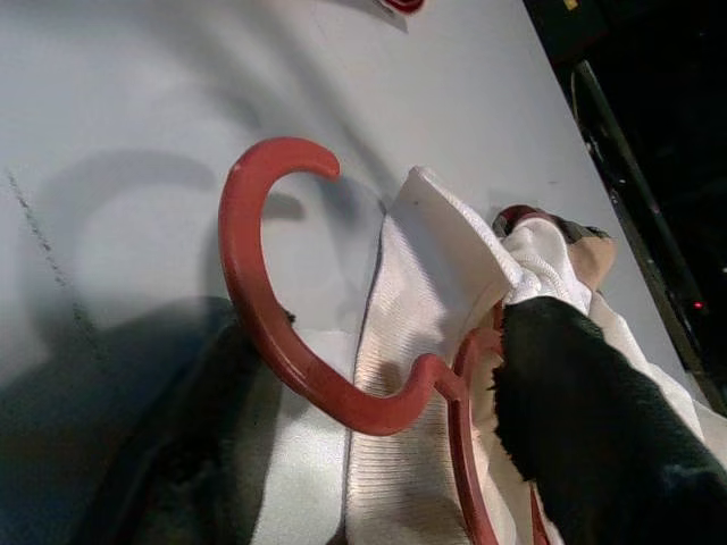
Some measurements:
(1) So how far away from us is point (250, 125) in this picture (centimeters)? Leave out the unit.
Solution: 11.9
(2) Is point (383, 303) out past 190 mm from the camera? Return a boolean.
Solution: false
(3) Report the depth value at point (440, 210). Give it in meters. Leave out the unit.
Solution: 0.140
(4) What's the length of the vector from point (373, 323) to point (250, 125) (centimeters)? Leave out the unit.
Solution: 6.2
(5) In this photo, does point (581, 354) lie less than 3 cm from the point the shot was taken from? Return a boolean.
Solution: false
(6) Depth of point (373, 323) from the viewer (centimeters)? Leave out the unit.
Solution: 12.8
